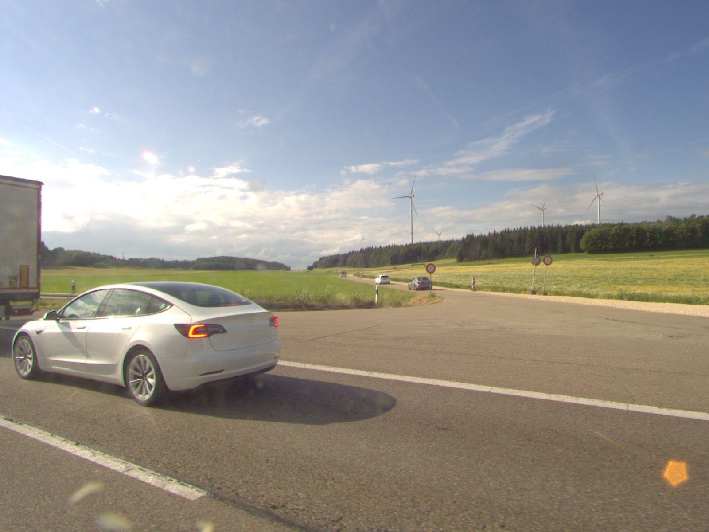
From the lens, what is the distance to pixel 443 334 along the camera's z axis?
11.7 m

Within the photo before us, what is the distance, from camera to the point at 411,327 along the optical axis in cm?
1321

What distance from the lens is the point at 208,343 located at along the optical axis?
5.05m

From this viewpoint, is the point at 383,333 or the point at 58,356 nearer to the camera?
the point at 58,356

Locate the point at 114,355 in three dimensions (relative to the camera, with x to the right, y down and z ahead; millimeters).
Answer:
(-3026, 1087, 5518)

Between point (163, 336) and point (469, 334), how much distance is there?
8.63m

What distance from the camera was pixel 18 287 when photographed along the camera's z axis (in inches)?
447

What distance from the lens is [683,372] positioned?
6756 mm

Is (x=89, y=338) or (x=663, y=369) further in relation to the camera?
(x=663, y=369)

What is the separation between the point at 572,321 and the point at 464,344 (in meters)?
7.03

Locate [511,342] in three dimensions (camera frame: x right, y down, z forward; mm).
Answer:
(3647, 1716, 9991)

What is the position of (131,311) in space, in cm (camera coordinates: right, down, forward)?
(-294, 59, 580)

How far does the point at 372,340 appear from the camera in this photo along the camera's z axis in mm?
10592

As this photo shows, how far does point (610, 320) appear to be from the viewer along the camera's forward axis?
1498 cm

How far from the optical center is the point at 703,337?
10.7 meters

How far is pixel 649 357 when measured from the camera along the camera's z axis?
26.6 ft

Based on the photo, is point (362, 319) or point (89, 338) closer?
point (89, 338)

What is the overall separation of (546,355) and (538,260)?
2753cm

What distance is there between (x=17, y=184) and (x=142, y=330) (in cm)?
912

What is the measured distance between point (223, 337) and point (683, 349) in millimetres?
9288

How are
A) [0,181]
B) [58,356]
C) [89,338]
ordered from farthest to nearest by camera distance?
[0,181], [58,356], [89,338]

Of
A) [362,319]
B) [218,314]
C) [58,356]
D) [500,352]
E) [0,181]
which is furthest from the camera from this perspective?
[362,319]

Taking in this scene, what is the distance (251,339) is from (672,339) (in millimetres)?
10288
